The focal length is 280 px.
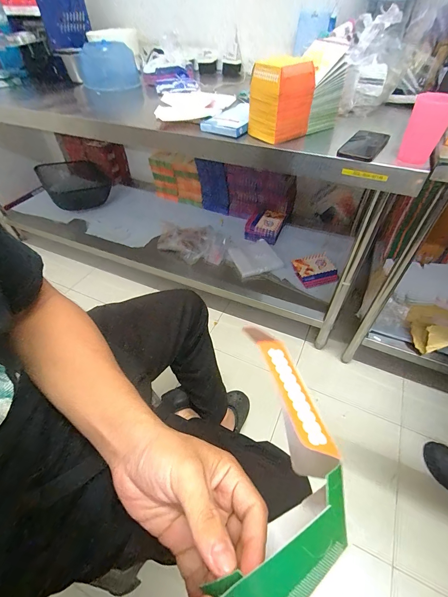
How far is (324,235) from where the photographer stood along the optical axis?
142.5cm

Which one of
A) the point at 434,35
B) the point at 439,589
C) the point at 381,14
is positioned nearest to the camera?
the point at 439,589

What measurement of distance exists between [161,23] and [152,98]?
1.346 feet

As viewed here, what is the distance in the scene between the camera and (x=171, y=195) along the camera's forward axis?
5.493 ft

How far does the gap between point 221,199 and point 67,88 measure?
32.40 inches

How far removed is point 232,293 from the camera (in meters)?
1.210

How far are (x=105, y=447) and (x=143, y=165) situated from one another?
5.983 feet

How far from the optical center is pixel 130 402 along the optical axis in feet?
0.904

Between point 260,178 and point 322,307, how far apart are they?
0.694 metres

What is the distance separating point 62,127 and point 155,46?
2.369 feet

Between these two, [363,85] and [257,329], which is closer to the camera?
[363,85]

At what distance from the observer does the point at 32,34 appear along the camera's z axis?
3.665ft

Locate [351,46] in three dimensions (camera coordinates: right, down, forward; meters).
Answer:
(0.350, -0.693, 0.770)

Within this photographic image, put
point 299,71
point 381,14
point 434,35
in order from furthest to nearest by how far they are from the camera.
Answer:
point 434,35 > point 381,14 > point 299,71

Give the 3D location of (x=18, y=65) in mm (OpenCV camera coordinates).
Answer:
(-896, -1017, 1222)

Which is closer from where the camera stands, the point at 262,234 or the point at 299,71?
the point at 299,71

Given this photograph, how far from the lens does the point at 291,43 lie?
1.233 m

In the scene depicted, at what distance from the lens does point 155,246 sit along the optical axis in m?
1.397

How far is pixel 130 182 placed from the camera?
184.7 cm

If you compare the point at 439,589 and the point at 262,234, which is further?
the point at 262,234

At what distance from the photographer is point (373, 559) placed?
30.16 inches

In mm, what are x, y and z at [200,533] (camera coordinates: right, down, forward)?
(-16, 159, 190)

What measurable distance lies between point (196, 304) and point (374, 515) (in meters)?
0.818
